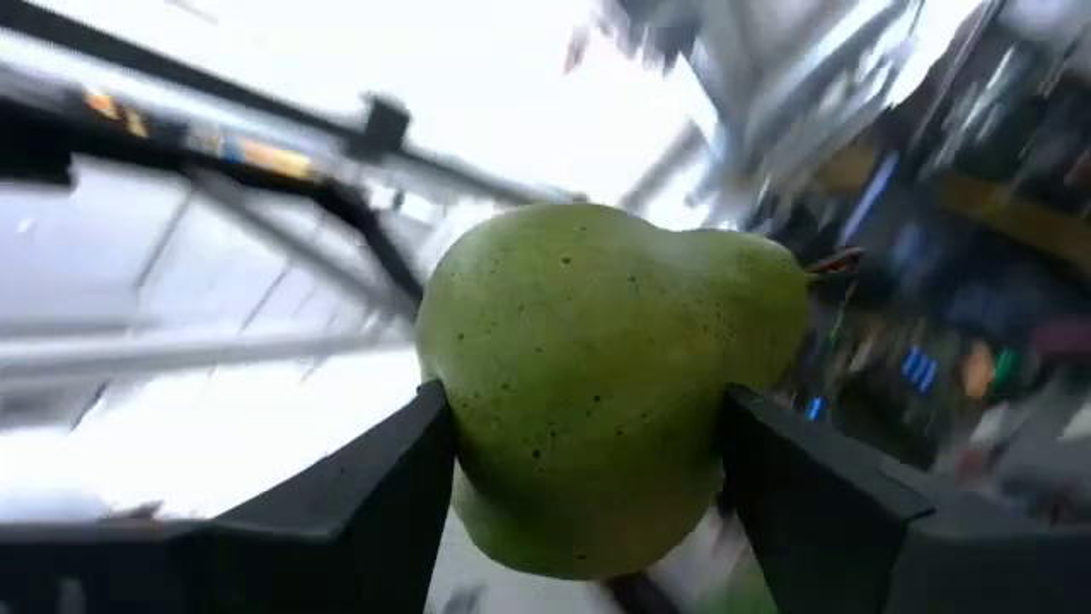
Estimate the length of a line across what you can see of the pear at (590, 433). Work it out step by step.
Real size: about 7.1 cm
Endpoints: (562, 579), (632, 218)
Size in the image = sqrt((632 - 562)^2 + (579 - 218)^2) = 368 px
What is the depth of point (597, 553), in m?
0.103
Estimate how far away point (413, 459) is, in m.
0.077
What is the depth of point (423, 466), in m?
0.081
